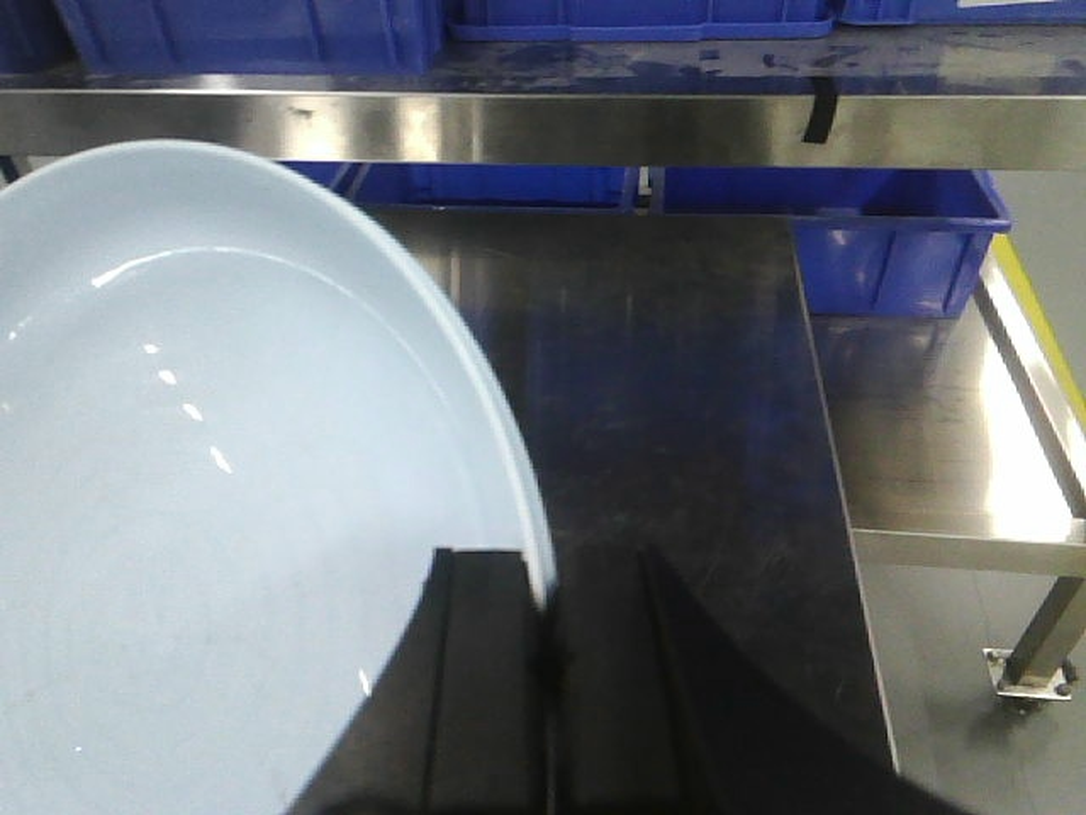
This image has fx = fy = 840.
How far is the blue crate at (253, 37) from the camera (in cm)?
68.2
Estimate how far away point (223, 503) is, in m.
0.172
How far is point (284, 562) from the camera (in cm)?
16.6
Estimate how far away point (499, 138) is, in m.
0.653
